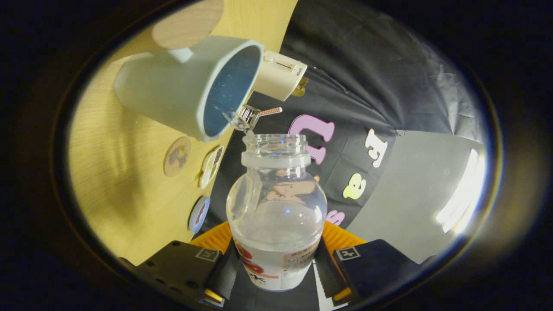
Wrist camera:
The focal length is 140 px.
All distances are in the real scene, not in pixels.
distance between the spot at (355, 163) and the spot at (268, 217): 44.5 inches
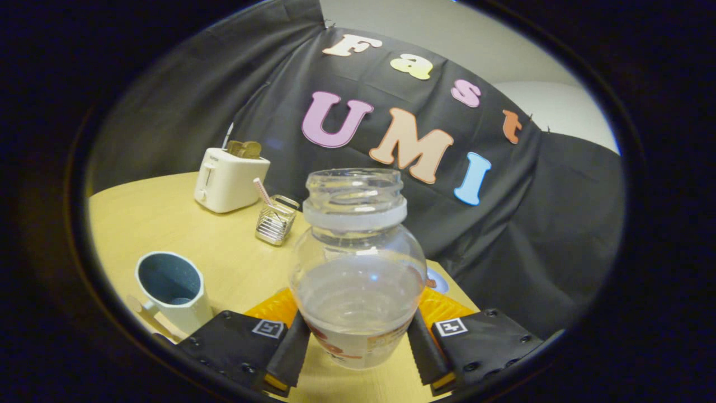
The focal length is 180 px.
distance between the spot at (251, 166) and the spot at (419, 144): 27.0 inches
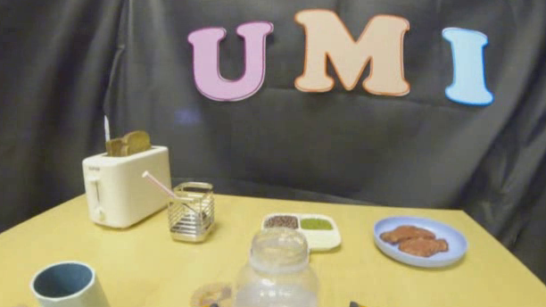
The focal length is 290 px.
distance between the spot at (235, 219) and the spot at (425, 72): 27.8 inches
